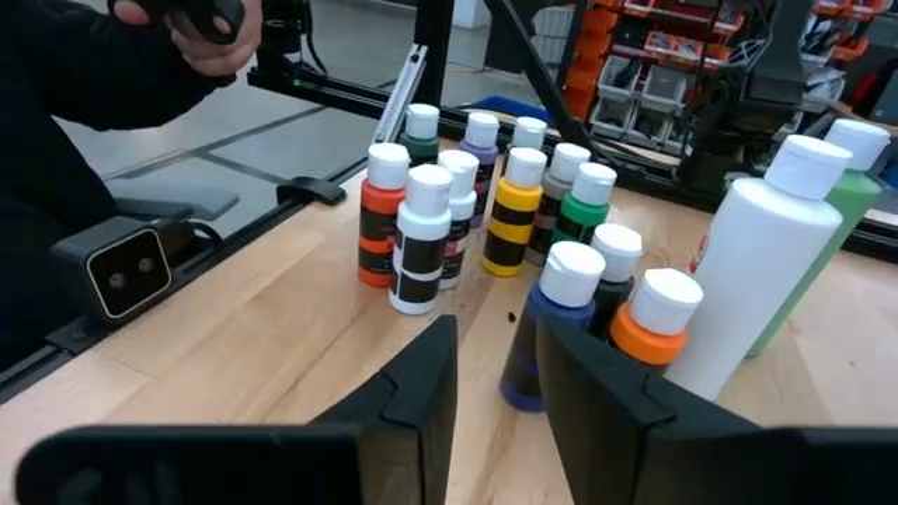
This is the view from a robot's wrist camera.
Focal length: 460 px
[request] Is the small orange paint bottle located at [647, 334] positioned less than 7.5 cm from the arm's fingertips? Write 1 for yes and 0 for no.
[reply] 0
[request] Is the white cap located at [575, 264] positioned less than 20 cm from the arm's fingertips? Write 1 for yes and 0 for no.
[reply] 1
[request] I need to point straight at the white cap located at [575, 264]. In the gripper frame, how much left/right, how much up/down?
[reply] 4.7 cm right, 2.2 cm down
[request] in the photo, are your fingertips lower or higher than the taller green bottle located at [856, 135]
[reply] lower
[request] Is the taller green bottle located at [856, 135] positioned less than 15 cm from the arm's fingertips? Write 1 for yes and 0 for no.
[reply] 0
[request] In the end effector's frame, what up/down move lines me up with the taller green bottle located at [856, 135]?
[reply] 3.1 cm up
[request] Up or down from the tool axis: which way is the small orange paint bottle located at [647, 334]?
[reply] down
